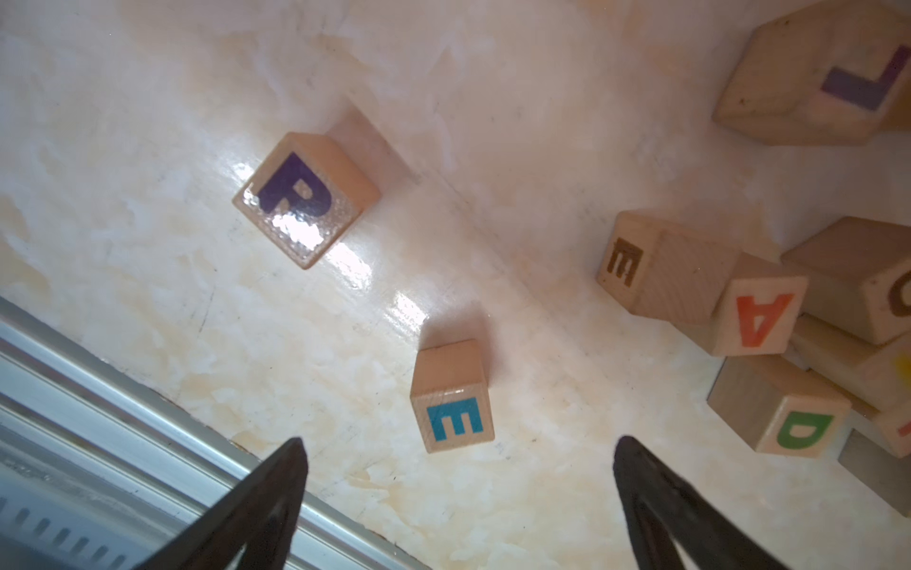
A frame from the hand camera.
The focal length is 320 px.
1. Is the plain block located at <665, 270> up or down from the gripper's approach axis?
up
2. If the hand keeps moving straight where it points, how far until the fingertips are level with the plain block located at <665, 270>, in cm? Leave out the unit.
3.6
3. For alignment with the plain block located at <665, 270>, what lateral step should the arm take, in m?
right by 0.070
